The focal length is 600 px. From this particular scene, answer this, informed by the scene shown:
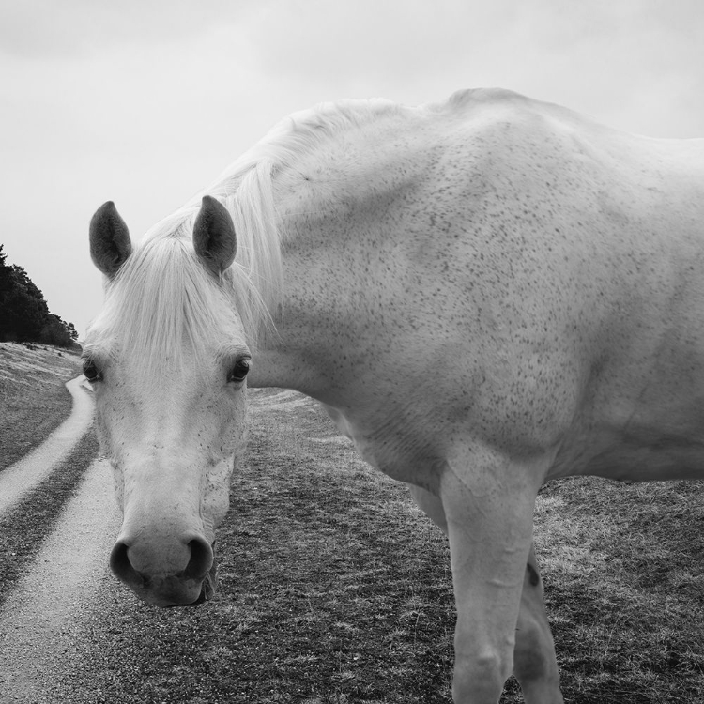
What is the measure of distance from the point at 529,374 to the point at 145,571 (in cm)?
154

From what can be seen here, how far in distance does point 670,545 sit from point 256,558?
13.0 ft

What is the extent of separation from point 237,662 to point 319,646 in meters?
0.57

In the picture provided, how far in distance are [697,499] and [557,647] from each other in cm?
294

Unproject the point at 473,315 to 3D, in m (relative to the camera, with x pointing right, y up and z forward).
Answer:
(0.49, 0.14, 2.40)

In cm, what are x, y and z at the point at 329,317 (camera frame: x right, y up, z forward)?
(-10, 15, 260)

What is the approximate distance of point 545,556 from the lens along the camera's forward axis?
6035 mm

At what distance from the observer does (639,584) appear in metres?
5.20

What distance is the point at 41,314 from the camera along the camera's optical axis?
6788 centimetres

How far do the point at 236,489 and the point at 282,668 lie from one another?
5.62m

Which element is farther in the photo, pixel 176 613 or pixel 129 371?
pixel 176 613

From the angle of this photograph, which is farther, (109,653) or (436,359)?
(109,653)

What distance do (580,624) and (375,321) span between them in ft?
11.0

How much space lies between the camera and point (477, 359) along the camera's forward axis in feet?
7.77

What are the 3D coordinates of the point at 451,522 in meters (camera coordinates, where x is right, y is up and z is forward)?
(0.40, -0.68, 2.39)

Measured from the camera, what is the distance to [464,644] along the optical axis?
7.81 feet

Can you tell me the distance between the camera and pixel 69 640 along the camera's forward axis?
421cm

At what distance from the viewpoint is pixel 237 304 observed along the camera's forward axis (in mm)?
2270

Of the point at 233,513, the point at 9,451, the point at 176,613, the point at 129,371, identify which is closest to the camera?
the point at 129,371

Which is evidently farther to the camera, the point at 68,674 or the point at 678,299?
the point at 68,674

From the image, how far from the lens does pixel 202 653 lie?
4055mm

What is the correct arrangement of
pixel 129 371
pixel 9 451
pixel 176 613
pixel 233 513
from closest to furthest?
pixel 129 371
pixel 176 613
pixel 233 513
pixel 9 451

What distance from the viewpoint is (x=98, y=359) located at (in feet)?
6.66
